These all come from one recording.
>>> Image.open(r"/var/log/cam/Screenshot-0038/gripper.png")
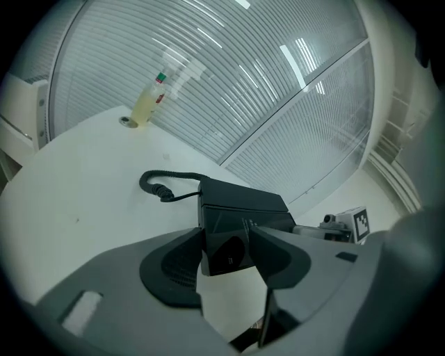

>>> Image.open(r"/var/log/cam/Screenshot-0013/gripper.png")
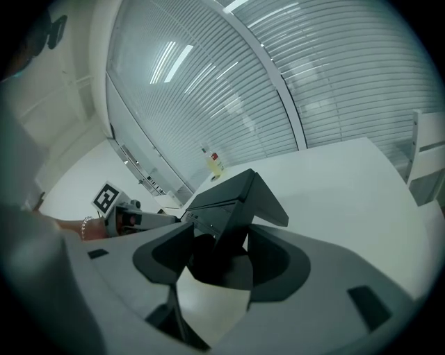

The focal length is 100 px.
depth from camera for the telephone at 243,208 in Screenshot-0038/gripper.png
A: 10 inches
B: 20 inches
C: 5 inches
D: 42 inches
C
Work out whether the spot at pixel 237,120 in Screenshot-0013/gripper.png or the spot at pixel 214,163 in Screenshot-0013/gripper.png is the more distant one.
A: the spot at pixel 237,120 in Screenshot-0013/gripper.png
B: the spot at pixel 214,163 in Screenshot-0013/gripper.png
B
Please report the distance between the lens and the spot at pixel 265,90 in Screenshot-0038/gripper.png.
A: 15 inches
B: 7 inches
A
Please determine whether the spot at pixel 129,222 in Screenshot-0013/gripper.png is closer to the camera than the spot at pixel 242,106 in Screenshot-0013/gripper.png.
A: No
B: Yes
B
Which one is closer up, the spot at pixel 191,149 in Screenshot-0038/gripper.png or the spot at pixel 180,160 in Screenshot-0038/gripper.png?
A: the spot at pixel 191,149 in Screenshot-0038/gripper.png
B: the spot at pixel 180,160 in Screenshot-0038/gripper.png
B
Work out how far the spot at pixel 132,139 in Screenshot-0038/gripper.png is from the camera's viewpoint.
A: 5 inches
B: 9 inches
B
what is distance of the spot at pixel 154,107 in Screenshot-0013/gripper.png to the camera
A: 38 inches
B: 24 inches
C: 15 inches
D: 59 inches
B
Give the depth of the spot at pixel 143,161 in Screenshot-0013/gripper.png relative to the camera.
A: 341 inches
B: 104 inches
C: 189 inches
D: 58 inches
D
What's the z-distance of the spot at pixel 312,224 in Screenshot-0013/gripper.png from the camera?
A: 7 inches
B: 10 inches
A
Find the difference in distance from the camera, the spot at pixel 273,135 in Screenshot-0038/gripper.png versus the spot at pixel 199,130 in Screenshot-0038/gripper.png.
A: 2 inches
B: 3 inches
B
